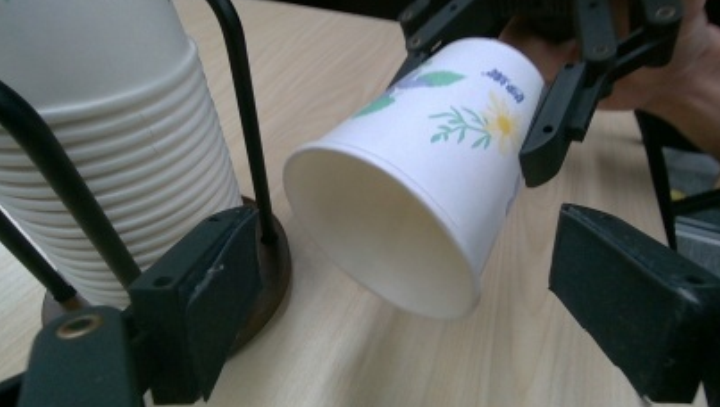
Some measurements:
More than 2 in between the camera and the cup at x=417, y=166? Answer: yep
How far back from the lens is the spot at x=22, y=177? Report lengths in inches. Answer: About 4.1 in.
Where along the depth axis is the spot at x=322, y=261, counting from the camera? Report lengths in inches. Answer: Looks like 8.1 in.
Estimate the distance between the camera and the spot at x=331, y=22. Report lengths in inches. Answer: The camera is 19.0 in from the spot at x=331, y=22.
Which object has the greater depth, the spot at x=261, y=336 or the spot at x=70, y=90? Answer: The spot at x=261, y=336 is further.
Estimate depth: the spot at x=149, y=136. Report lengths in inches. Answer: I'd say 4.4 in.
